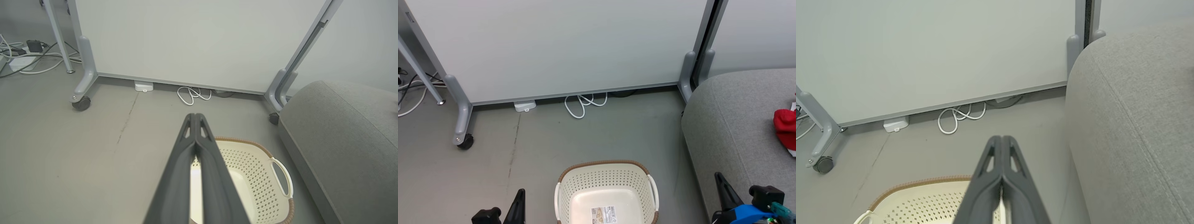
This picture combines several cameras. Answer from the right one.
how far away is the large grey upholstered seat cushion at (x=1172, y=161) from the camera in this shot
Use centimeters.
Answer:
Around 20.7 centimeters
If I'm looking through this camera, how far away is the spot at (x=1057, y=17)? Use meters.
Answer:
Around 0.686 meters
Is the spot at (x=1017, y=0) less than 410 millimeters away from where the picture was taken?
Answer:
Nope
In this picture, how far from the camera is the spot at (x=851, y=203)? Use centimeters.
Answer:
Around 68.8 centimeters
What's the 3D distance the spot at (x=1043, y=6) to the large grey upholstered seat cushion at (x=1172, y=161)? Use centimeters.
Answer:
Around 57.8 centimeters
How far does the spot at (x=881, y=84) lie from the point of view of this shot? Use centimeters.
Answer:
Around 81.6 centimeters
